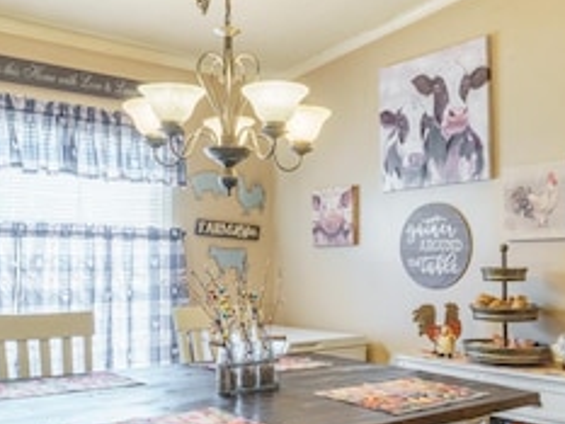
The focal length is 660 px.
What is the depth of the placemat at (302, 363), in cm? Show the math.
Endpoints: (275, 363), (330, 363)
True size ~ 21.7 cm
Apparent size = 330 - 275 = 55 px
Distance from the camera = focal length * true size / apparent size = 660 * 21.7 / 55 = 260.4 cm
